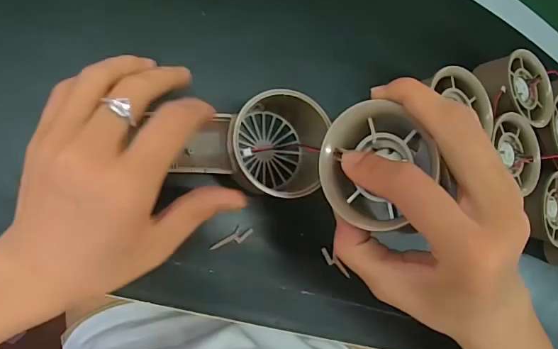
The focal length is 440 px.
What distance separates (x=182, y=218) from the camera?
20.3cm

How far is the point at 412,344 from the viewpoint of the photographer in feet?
1.01

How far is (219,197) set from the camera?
8.43 inches

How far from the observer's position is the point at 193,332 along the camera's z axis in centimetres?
39.0

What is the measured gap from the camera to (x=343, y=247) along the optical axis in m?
0.20

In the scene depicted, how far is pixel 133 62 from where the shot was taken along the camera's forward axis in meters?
0.20

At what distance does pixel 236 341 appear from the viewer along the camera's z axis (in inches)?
14.91

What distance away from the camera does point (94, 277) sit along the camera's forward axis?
181 millimetres

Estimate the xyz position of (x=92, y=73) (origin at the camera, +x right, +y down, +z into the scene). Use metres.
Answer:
(-0.081, -0.049, 0.185)

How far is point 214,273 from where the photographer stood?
0.27 meters
